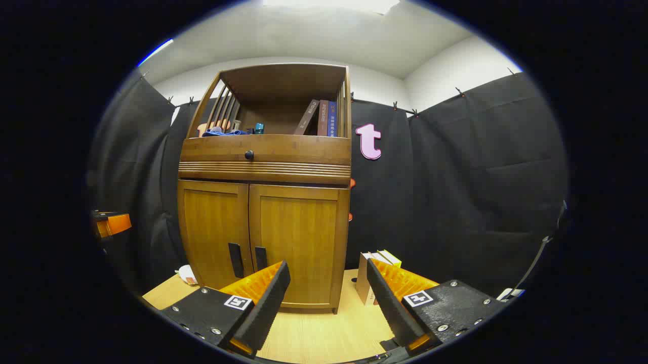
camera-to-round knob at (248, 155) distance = 40 cm
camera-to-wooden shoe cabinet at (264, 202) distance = 42 cm
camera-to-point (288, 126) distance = 84 cm
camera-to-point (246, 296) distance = 8 cm
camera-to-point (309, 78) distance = 61 cm
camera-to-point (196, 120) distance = 41 cm
